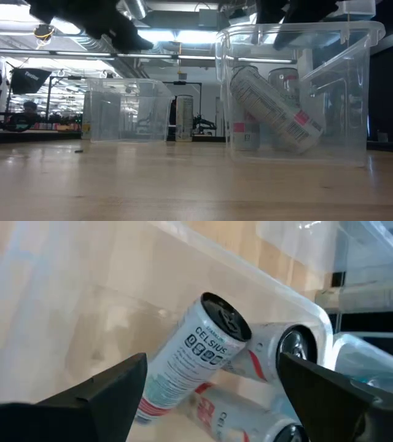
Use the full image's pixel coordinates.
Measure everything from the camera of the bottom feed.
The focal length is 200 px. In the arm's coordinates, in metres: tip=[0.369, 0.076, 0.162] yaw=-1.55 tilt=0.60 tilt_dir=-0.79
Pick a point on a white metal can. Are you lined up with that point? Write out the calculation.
White metal can: at (184, 365)
Going straight down, the gripper lands at: (170, 354)
Offset right in the image: about 0.010 m
Offset up in the image: about -0.009 m
Image right, in the arm's axes = (cos(yaw), sin(yaw)) = (cos(-1.55), sin(-1.55)) = (0.021, -1.000)
Image up, in the arm's axes = (-sin(yaw), cos(yaw)) = (1.000, 0.021)
Move = offset right * image right + offset up * image up = 0.010 * (0.021, -1.000) + (-0.009) * (1.000, 0.021) = (-0.009, -0.010) m
New position = tip + move = (0.369, 0.076) + (-0.009, -0.010) = (0.360, 0.066) m
Length of the move = sqrt((-0.009)^2 + (-0.010)^2) = 0.013 m
Lined up (within 0.02 m)? 0.013 < 0.02, so yes
